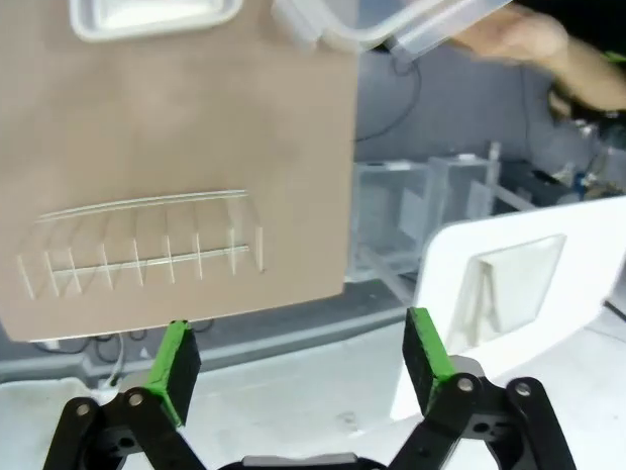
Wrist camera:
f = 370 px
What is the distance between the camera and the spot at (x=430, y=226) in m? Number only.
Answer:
1.606
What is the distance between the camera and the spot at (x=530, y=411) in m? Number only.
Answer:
0.078
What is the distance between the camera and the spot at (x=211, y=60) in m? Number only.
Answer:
0.405
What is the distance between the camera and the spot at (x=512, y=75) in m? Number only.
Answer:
1.510
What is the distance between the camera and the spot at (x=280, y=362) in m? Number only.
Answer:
1.751
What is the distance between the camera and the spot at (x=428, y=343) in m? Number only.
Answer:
0.111
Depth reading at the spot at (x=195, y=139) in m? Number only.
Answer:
0.441
